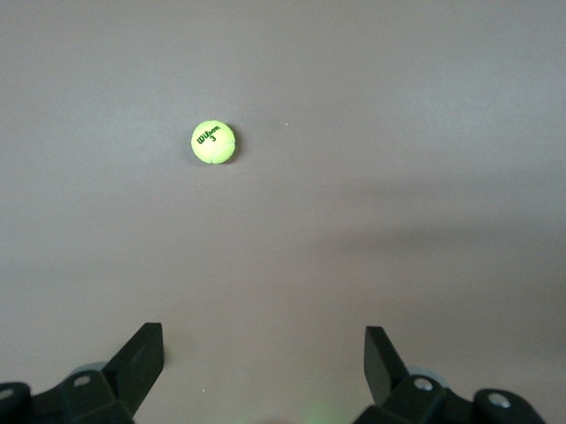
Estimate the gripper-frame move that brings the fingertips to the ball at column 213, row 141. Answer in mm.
102 to the left / 144 up / 378 forward
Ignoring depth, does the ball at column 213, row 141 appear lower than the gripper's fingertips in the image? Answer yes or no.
no
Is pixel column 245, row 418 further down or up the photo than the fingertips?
down
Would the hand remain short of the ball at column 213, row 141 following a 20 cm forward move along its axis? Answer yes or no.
yes
